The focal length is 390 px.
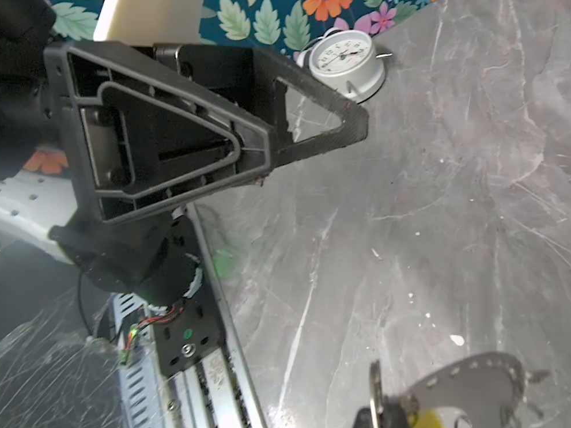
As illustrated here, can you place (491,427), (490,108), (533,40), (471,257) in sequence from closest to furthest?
(491,427), (471,257), (490,108), (533,40)

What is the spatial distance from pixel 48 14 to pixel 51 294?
442 mm

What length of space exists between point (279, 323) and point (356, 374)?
10.3 cm

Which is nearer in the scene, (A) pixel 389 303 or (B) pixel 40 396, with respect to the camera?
(A) pixel 389 303

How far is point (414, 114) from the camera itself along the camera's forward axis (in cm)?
51.9

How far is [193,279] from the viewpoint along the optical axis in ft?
1.62

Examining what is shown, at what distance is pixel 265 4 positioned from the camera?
66.0cm

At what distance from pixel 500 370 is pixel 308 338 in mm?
187

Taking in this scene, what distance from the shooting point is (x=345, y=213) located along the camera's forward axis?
47.4 centimetres

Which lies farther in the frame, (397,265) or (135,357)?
(135,357)

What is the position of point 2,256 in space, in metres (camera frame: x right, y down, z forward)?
(-0.397, 0.056, 0.686)

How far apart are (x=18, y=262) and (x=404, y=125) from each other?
580 millimetres

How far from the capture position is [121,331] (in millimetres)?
510

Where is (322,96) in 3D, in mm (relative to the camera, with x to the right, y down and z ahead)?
(20, -56, 196)

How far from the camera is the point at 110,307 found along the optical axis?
539 millimetres

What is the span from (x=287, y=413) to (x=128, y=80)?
1.034 ft

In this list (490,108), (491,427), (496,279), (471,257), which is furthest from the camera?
(490,108)

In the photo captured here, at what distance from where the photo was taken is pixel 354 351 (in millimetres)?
378

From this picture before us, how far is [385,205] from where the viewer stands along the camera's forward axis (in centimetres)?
45.5

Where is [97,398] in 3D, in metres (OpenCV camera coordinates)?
(-0.187, 0.181, 0.471)

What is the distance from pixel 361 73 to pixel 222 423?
0.45 m

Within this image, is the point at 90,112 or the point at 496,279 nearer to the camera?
the point at 90,112

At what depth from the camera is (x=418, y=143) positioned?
1.599ft
